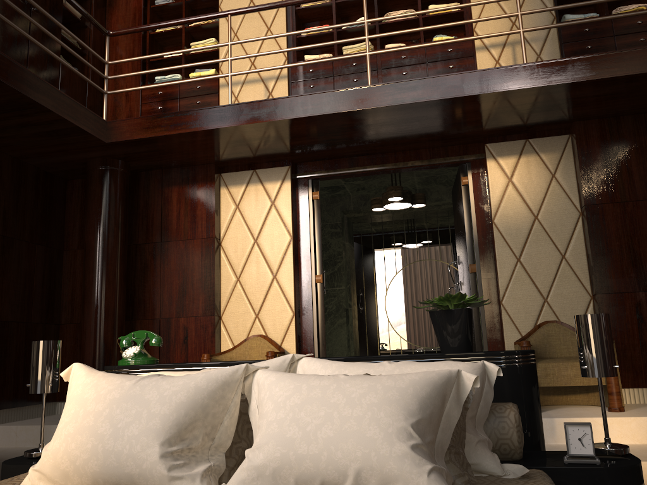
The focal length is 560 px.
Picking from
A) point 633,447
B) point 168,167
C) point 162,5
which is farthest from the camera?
point 162,5

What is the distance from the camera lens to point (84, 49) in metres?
4.97

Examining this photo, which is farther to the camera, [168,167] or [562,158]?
[168,167]

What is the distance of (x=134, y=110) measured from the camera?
4.93 m

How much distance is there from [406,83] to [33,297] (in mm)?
3182

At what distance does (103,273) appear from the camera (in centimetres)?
414

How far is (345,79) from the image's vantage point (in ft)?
14.9

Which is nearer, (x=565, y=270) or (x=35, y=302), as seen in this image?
(x=565, y=270)

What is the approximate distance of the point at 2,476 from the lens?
182 centimetres

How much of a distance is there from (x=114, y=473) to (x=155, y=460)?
0.33ft

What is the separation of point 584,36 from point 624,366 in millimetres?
2412

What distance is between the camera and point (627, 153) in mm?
3829

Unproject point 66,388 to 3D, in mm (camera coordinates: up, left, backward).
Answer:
(-1153, 2033, -4434)

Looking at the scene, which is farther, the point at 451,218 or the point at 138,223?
the point at 451,218

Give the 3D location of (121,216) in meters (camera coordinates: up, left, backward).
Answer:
(0.20, 1.55, -4.30)

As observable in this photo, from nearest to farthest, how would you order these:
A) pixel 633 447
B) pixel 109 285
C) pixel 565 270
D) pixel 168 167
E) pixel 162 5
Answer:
1. pixel 633 447
2. pixel 565 270
3. pixel 109 285
4. pixel 168 167
5. pixel 162 5

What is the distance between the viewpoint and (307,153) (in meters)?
4.38

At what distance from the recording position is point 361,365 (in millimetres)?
1636

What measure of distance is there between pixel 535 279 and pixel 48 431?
3.44 meters

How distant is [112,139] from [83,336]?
144cm

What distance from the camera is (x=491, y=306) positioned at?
4059 mm

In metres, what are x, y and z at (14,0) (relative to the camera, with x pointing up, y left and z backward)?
(1.76, 2.24, -4.07)

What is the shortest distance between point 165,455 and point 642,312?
11.3 feet
